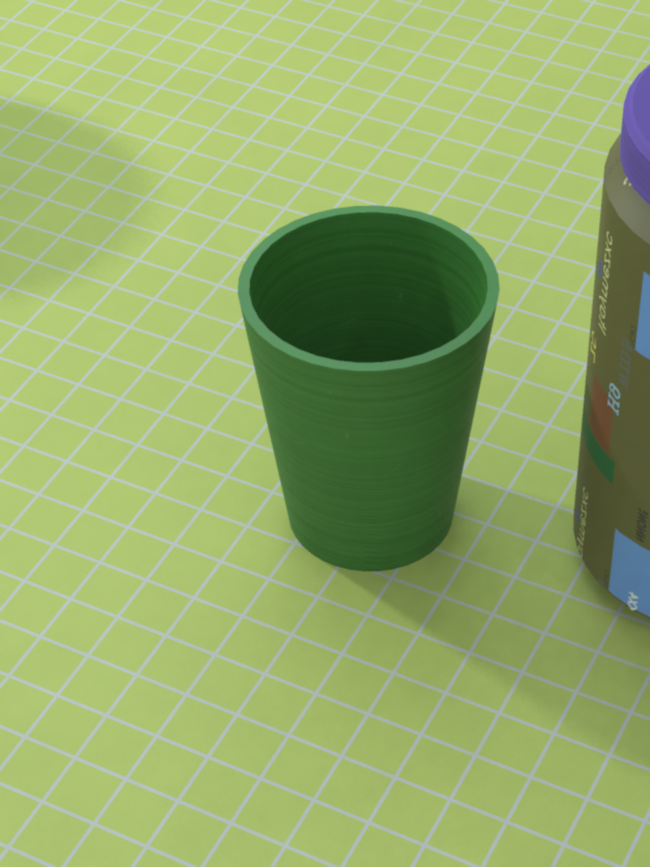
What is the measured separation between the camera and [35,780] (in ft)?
1.644

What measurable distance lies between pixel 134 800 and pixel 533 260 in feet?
0.795

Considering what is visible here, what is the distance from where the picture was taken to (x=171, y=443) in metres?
0.590

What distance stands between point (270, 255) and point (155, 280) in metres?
0.128

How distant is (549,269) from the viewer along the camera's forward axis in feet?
2.117

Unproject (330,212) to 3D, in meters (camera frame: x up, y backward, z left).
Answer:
(0.059, -0.533, -0.001)

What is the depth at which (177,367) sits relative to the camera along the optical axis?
0.615 m

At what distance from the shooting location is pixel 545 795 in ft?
1.620

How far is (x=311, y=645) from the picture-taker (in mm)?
531

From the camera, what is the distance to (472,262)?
52.1 centimetres

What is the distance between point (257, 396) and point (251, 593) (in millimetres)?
80

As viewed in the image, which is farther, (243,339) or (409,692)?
(243,339)

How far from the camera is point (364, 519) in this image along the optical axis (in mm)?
532

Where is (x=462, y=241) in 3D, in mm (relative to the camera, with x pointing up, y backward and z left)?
(50, -523, -36)

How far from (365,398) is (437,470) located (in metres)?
0.042

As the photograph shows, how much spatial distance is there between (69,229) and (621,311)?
0.824 feet

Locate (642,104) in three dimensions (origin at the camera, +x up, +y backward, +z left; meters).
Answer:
(0.076, -0.458, -0.073)

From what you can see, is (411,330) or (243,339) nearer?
(411,330)

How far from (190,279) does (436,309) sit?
12.8 centimetres

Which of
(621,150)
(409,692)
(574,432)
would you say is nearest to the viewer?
(621,150)

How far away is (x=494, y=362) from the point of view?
61.3 centimetres

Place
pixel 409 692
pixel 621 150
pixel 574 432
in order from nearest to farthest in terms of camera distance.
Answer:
pixel 621 150 < pixel 409 692 < pixel 574 432

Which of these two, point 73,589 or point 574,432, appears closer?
point 73,589
